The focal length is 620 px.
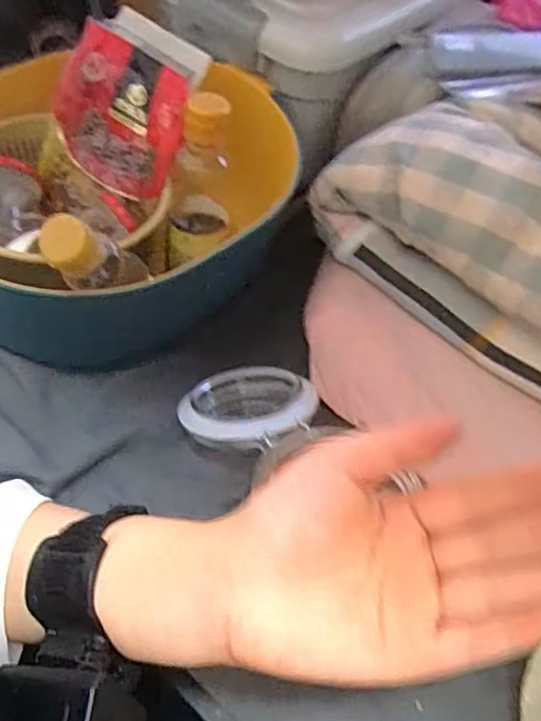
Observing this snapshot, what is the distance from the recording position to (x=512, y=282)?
39.6 centimetres

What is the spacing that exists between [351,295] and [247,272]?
0.306 ft

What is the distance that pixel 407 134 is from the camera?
447 millimetres

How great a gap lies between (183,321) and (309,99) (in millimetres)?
207

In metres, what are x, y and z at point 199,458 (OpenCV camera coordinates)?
(-0.050, 0.068, 0.415)

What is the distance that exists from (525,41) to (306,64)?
17.1 cm

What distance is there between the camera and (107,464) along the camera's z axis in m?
0.404

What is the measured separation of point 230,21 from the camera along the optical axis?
528 mm

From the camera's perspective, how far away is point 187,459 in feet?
1.365

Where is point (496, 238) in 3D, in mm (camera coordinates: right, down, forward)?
(135, -71, 401)

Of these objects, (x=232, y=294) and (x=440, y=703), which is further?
(x=232, y=294)

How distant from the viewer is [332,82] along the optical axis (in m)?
0.521

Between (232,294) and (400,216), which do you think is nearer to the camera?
(400,216)

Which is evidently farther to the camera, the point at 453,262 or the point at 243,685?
the point at 453,262

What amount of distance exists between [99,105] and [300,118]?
6.56 inches

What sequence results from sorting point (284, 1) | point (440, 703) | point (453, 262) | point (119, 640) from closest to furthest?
1. point (119, 640)
2. point (440, 703)
3. point (453, 262)
4. point (284, 1)

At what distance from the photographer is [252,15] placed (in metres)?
0.515

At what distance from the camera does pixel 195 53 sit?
46.4cm

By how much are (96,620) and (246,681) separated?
0.445 ft

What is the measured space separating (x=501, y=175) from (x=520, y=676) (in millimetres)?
289

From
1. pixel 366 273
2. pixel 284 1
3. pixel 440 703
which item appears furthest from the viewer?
pixel 284 1

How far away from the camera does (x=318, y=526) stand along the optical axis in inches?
8.75

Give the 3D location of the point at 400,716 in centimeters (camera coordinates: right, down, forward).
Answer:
(7.0, 19.6, 33.1)
